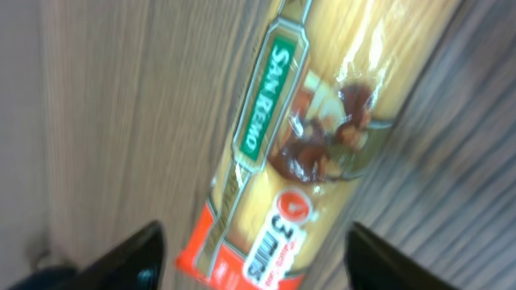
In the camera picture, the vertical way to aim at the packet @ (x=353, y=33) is up.
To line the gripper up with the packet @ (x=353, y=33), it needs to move 0.040 meters to the right.
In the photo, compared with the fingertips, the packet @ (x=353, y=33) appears higher.
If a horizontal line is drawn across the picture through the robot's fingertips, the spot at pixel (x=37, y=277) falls below it.
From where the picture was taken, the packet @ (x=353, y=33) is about 0.114 meters away.
